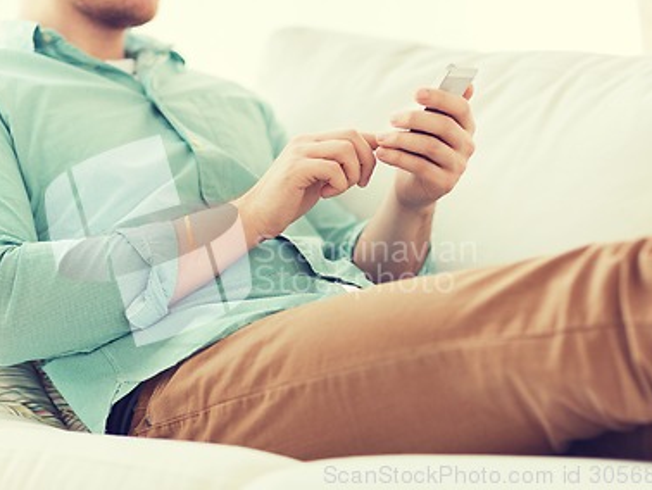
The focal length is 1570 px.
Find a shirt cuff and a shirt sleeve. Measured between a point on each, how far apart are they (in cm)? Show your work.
Shirt cuff: pixel (149, 273), depth ≈ 167.8 cm
Shirt sleeve: pixel (4, 238), depth ≈ 168.3 cm
Offset in the image plane ≈ 16.0 cm
Depth offset = 168.3 − 167.8 = 0.5 cm
Distance = √(offset in the image plane² + depth offset²) = √(16.0² + 0.5²) = 16.0 cm
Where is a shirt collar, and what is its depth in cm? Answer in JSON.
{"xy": [52, 38], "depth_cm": 204.1}
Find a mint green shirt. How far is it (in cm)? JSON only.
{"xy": [73, 204], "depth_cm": 183.6}
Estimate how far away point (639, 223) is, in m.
1.867
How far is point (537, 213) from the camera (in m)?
1.945
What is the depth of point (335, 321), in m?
1.516
